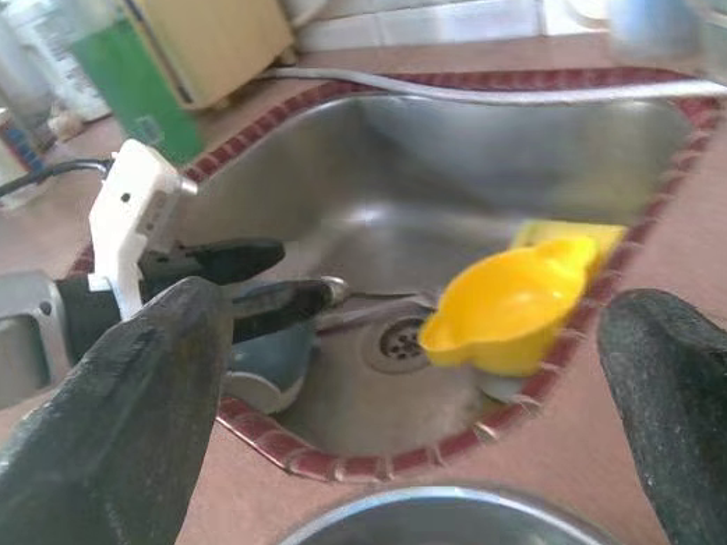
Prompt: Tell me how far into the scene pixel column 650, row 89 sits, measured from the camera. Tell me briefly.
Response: The camera is 35.6 cm from pixel column 650, row 89.

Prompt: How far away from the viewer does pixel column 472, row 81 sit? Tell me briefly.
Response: About 47.1 cm.

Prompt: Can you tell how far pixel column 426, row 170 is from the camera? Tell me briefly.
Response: I'd estimate 55.8 cm.

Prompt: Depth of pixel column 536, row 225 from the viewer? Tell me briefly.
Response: Close to 49.4 cm.

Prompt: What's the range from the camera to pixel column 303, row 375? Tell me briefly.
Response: About 47.0 cm from the camera.

